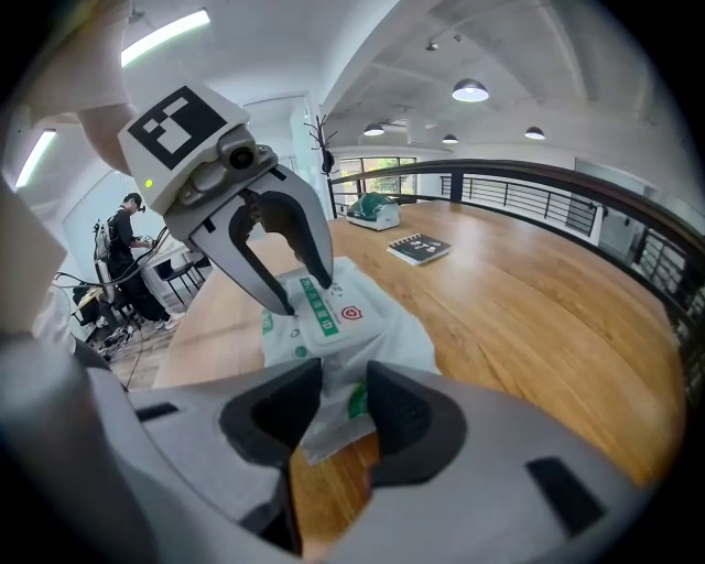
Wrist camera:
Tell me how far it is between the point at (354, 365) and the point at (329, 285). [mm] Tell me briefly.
As the crow flies, the point at (354, 365) to the point at (329, 285) is 68 mm.
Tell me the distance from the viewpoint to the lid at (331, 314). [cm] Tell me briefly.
Measured from the camera, the lid at (331, 314) is 13.8 cm away.
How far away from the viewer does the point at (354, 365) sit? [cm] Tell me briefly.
The point at (354, 365) lies at roughly 11.3 cm from the camera.
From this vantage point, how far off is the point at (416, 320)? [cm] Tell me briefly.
The point at (416, 320) has a depth from the camera of 13.1 cm.
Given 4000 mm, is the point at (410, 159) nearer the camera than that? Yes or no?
no
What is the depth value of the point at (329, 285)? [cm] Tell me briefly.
Along the camera's viewing axis, the point at (329, 285) is 14.3 cm out.
